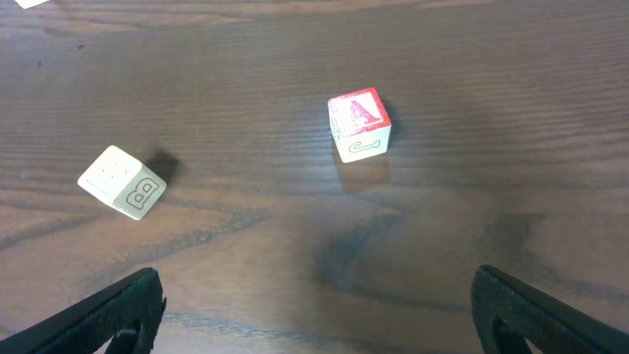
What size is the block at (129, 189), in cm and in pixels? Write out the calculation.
True span ~ 4.1 cm
Edge pixels: (95, 161), (150, 206)
Span in pixels = sqrt((150 - 95)**2 + (206 - 161)**2) = 71 px
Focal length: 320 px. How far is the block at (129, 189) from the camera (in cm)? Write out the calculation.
Distance = focal length * true span / span in pixels = 320 * 4.1 / 71 = 18.5 cm
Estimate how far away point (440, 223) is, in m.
0.18
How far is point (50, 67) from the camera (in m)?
0.28
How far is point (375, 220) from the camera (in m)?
0.19
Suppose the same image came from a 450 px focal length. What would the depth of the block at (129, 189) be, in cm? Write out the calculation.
Distance = focal length * true span / span in pixels = 450 * 4.1 / 71 = 26.0 cm
